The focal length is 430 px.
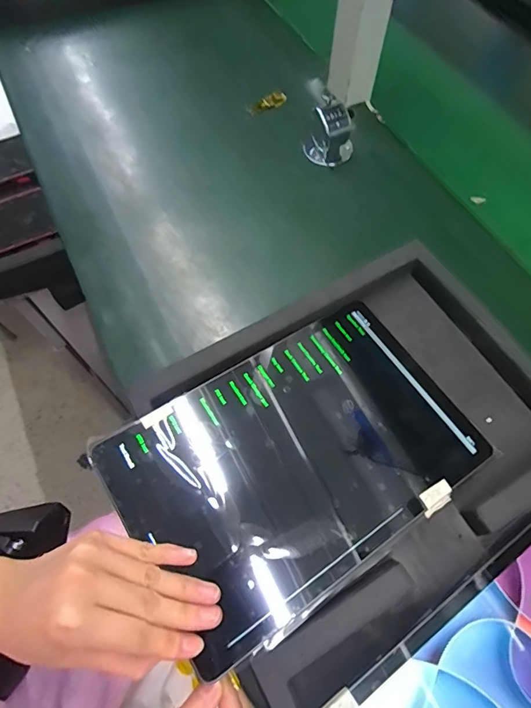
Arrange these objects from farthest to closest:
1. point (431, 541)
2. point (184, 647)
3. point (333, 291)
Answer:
point (333, 291)
point (431, 541)
point (184, 647)

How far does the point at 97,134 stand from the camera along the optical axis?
53.0 centimetres

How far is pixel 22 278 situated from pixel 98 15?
53.8cm

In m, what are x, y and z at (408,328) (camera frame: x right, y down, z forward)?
(0.126, -0.022, 0.376)

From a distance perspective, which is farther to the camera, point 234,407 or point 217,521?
point 234,407

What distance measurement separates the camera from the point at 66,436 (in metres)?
1.276

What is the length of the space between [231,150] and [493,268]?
34.2 centimetres

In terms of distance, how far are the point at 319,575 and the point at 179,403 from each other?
15.4 centimetres

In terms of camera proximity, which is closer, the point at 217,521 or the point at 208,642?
the point at 208,642

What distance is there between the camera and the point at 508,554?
0.295 metres

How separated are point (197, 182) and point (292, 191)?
0.361 feet

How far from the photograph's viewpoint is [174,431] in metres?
0.315

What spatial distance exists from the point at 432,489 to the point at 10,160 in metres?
0.700

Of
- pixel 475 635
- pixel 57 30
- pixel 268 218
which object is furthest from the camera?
pixel 57 30

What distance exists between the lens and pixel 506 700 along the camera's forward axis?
261 mm

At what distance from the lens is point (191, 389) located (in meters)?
0.329

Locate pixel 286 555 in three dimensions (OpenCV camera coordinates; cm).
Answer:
(1.4, 13.3, 28.4)

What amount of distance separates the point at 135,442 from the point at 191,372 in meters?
0.068

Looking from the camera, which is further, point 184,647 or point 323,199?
point 323,199

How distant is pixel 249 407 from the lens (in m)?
0.327

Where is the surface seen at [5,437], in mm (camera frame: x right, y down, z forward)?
(-766, 245, 1262)

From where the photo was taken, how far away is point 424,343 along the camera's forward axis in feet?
1.224

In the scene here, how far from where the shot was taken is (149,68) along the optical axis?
1.996ft
